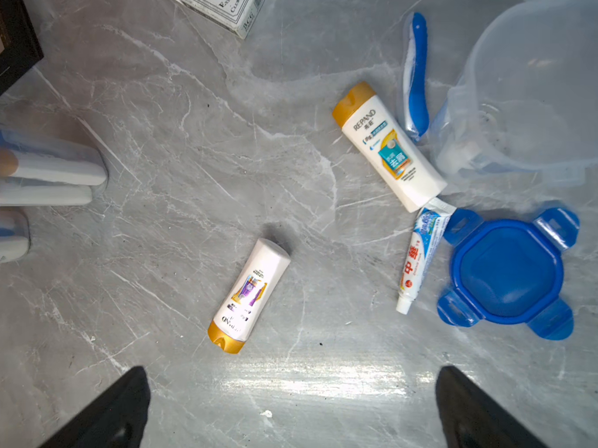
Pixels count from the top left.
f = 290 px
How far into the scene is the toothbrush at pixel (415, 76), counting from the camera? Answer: Roughly 27.4 cm.
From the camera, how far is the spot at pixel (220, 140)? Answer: Roughly 33.4 cm.
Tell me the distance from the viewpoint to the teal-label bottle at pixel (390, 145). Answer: Roughly 26.9 cm.
